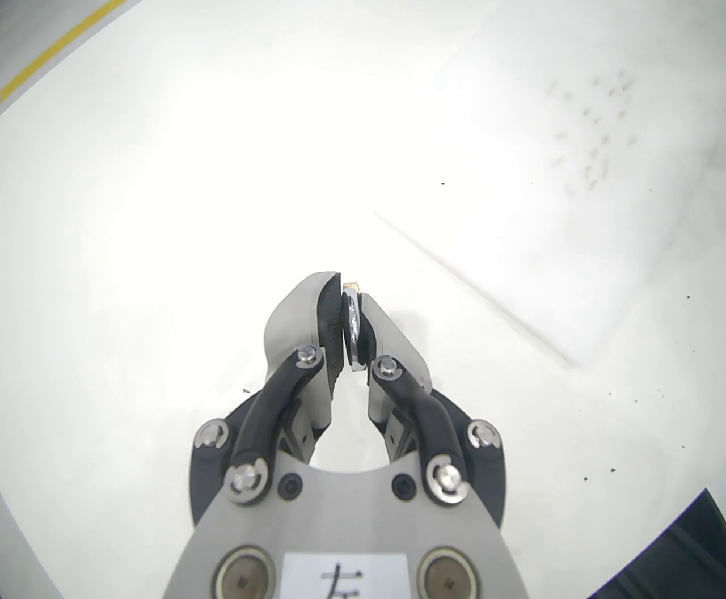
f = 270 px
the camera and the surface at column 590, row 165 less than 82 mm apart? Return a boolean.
False
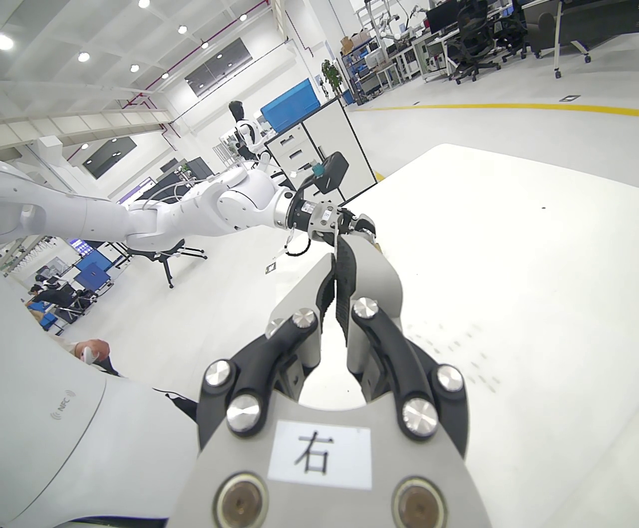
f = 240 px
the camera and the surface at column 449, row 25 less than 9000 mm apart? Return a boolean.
True
